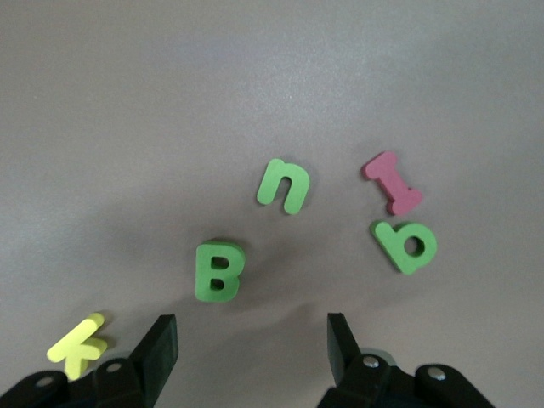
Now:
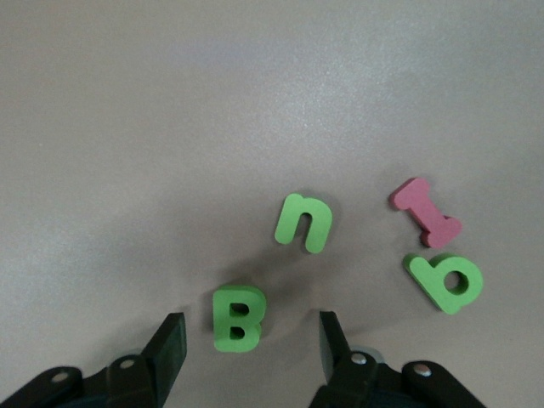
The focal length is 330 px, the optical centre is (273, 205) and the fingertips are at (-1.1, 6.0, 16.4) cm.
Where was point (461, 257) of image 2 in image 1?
[420, 225]
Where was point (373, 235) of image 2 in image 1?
[345, 200]
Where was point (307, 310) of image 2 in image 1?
[281, 267]
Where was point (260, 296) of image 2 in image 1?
[240, 251]
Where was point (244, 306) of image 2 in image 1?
[224, 259]
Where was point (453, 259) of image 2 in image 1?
[413, 226]
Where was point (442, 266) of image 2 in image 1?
[403, 231]
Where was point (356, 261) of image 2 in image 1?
[329, 224]
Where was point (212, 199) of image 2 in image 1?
[201, 160]
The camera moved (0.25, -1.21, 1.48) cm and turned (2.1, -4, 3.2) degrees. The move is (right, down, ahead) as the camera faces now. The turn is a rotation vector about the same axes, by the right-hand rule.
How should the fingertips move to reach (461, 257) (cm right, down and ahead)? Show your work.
In image 1: (420, 225)
Lens distortion: small
Corrected for the turn = (420, 225) rotated by (-2.1, 4, -3.2) degrees = (450, 229)
Shift in y = 229 − 257 = -28 px
Pixels from centre = 229 − 205 = 24 px
Depth = (focal length × move down − pixels from centre × move ahead) / shift = (330 × (-1.21) − 24 × 1.48) / (-28) = (-399.3 − 35.52) / (-28) = -434.82 / (-28) = 15.5 cm
Right of the camera = (x − centre x) × depth / focal length = (461 − 273) × 15.5 / 330 = 8.8 cm
Down from the camera = (y − centre y) × depth / focal length = (257 − 205) × 15.5 / 330 = 2.4 cm
From the fingertips = (right, down, depth) − fingertips = (8.8, 2.4, 15.5) − (-1.1, 6.0, 16.4) = (9.9, -3.6, -0.9) cm
If I closed now, would that point be between the fingertips? no
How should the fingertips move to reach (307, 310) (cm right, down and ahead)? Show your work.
In image 1: (281, 267)
Lens distortion: small
Corrected for the turn = (281, 267) rotated by (-2.1, 4, -3.2) degrees = (308, 279)
Shift in y = 279 − 310 = -31 px
Pixels from centre = 279 − 205 = 74 px
Depth = (focal length × move down − pixels from centre × move ahead) / shift = (330 × (-1.21) − 74 × 1.48) / (-31) = (-399.3 − 109.52) / (-31) = -508.82 / (-31) = 16.4 cm
Right of the camera = (x − centre x) × depth / focal length = (307 − 273) × 16.4 / 330 = 1.7 cm
Down from the camera = (y − centre y) × depth / focal length = (310 − 205) × 16.4 / 330 = 5.2 cm
From the fingertips = (right, down, depth) − fingertips = (1.7, 5.2, 16.4) − (-1.1, 6.0, 16.4) = (2.8, -0.8, 0.0) cm
If I closed now, would that point be between the fingertips? maybe
